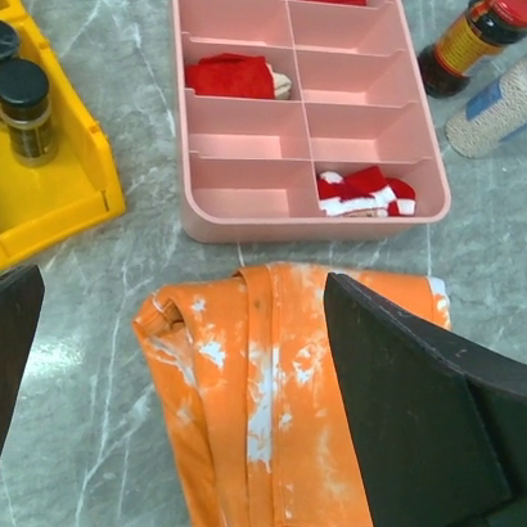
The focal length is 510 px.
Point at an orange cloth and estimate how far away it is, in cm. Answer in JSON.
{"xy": [237, 350], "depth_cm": 39.3}
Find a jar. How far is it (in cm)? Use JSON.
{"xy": [510, 5], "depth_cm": 46.6}
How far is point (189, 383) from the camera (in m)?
0.413
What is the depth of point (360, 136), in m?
0.532
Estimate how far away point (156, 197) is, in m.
0.475
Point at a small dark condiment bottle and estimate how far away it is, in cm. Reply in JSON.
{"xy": [19, 80], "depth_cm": 36.8}
